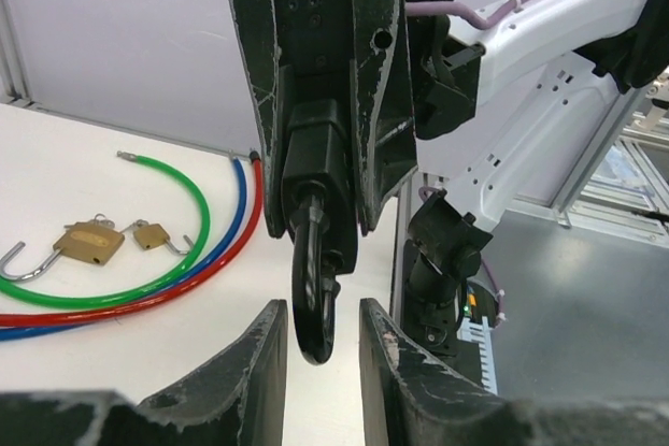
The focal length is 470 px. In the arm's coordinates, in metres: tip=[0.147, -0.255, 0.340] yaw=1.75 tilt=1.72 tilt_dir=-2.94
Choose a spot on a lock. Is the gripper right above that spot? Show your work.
Lock: pixel (318, 160)
Where the gripper would land: (323, 306)
Error right in the image ≈ -0.006 m
Error up in the image ≈ 0.040 m
Image right, in the arm's axes = (cos(yaw), sin(yaw)) = (cos(1.75), sin(1.75)) = (-0.178, 0.984)
Image up, in the arm's axes = (-sin(yaw), cos(yaw)) = (-0.984, -0.178)
Move = error right × image right + error up × image up = -0.006 × (-0.178, 0.984) + 0.040 × (-0.984, -0.178) = (-0.038, -0.013) m
New position = tip + move = (0.147, -0.255) + (-0.038, -0.013) = (0.109, -0.268) m
Length of the move = √((-0.038)² + (-0.013)²) = 0.040 m
Lined up (within 0.02 m)? 0.040 ≥ 0.02, so no
